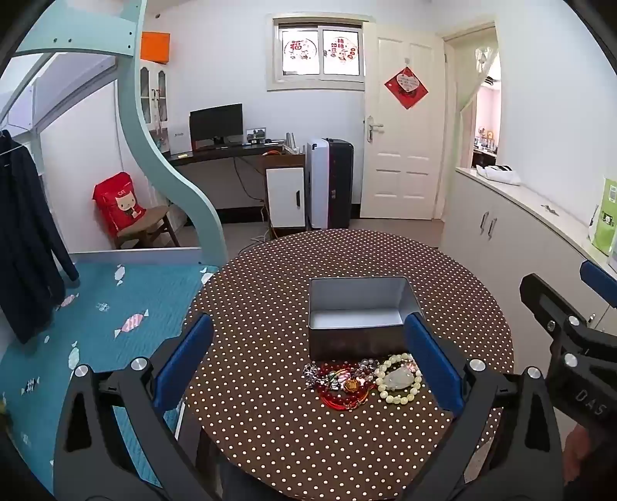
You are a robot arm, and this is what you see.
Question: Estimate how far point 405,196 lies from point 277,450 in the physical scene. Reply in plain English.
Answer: The real-world distance between point 277,450 and point 405,196 is approximately 2.40 m.

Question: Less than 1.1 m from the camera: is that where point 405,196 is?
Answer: no

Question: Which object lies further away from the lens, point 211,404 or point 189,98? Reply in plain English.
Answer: Between point 189,98 and point 211,404, the one that lies farther from the camera is point 189,98.

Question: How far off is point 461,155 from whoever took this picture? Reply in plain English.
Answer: Point 461,155 appears at a camera distance of 1.93 m.

